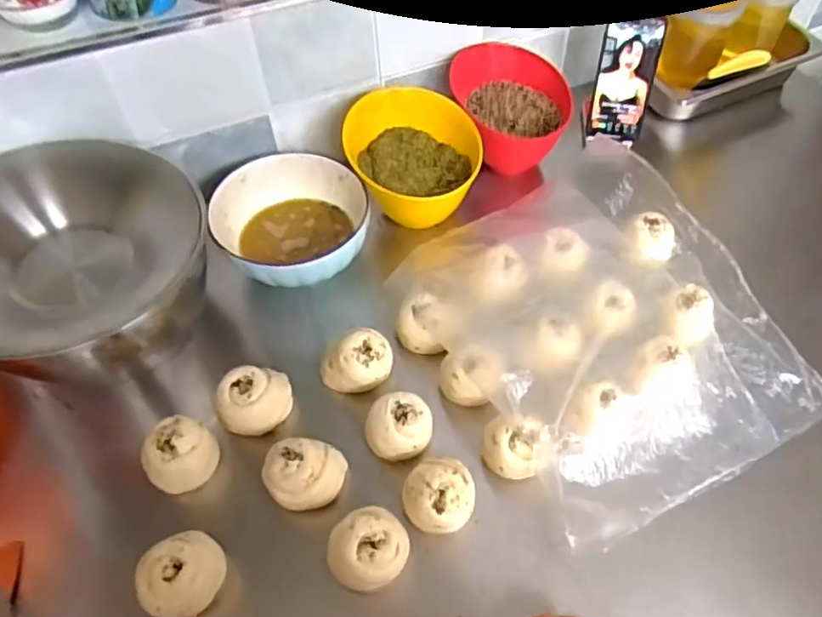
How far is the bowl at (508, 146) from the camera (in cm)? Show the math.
Edge pixels: (509, 43), (509, 176)
Real size ≈ 17.9 cm
Size in the image = 176 − 43 = 133 px
Focal length ≈ 610 px
Distance from the camera = focal length × real size / size in the image = 610 × 17.9 / 133 = 82.1 cm
